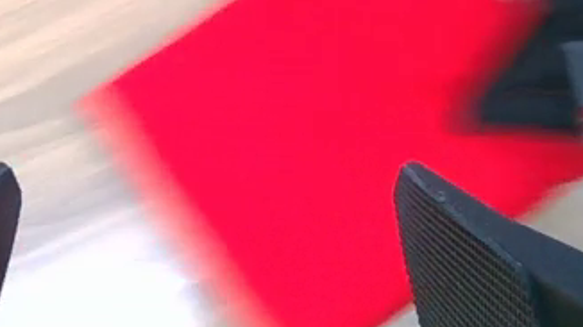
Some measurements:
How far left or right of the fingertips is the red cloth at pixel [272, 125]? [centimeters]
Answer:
I'd say 2.9 centimeters to the right.
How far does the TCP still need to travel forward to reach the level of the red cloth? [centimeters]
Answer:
Around 15.3 centimeters forward.
